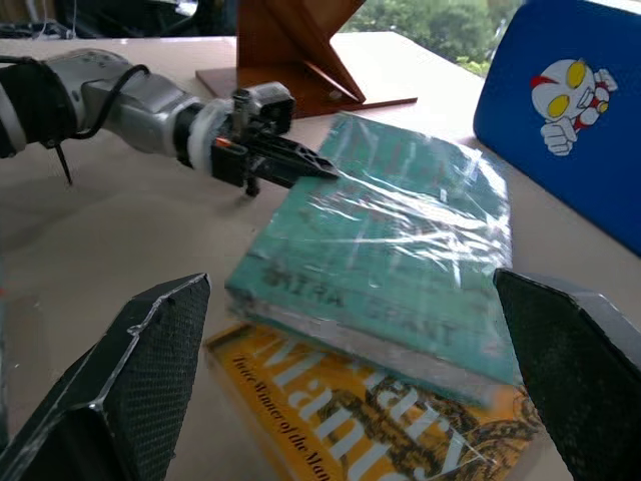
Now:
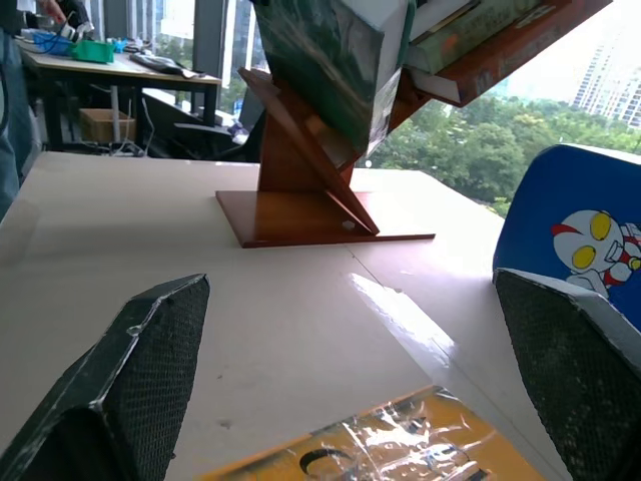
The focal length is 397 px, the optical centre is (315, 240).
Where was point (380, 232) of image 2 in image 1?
[366, 100]
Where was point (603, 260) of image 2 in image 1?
[575, 107]
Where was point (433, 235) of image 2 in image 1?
[415, 99]
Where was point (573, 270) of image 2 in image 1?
[548, 119]
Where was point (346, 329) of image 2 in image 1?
hidden
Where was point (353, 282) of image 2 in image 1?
hidden
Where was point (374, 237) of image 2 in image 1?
[360, 106]
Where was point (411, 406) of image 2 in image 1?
hidden
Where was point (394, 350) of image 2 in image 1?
hidden
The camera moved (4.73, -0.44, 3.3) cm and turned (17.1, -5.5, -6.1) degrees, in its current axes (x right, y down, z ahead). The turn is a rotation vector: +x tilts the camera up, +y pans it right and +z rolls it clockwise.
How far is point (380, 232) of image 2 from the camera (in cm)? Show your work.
Same point in image 1: (366, 100)
Lens distortion: small
Without the rotation = (366, 100) rotated by (-17.1, 5.5, 6.1) degrees = (410, 230)
Disparity in x = 410 - 380 = 30 px
Pixels from centre = 410 - 315 = 95 px
Depth = (focal length * move right - pixels from centre * move ahead) / disparity = (397 * 4.73 - 95 * 3.3) / 30 = (1877.81 - 313.5) / 30 = 1564.31 / 30 = 52.1 cm
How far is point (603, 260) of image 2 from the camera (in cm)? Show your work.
Same point in image 1: (575, 107)
Lens distortion: small
Without the rotation = (575, 107) rotated by (-17.1, 5.5, 6.1) degrees = (627, 256)
Disparity in x = 627 - 603 = 24 px
Pixels from centre = 627 - 315 = 312 px
Depth = (focal length * move right - pixels from centre * move ahead) / disparity = (397 * 4.73 - 312 * 3.3) / 24 = (1877.81 - 1029.6) / 24 = 848.21 / 24 = 35.3 cm
